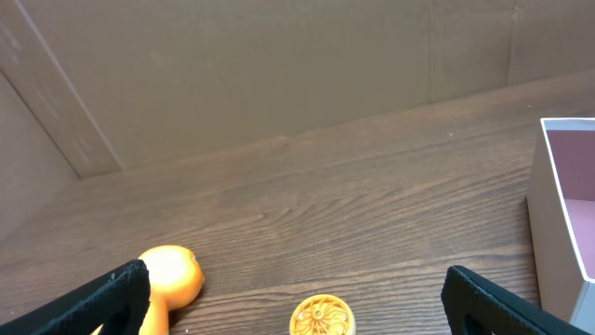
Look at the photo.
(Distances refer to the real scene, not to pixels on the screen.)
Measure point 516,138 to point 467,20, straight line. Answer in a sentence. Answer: The straight-line distance between point 516,138 and point 467,20 is 23.3 cm.
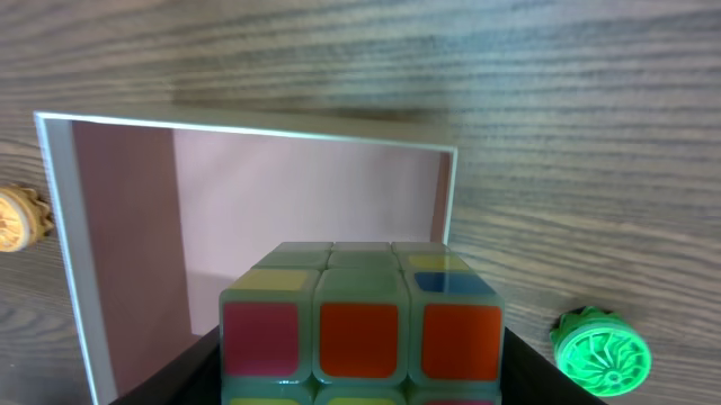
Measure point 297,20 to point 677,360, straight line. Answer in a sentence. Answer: The straight-line distance between point 297,20 and point 677,360 is 32.6 cm.
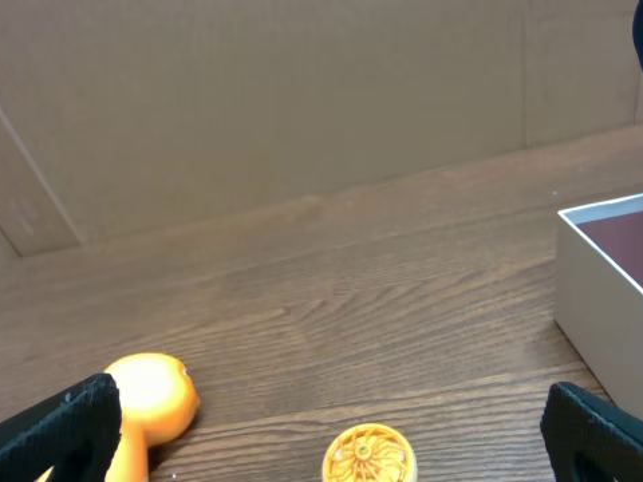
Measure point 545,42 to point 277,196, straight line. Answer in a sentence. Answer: The straight-line distance between point 545,42 and point 277,196 is 39.1 cm.
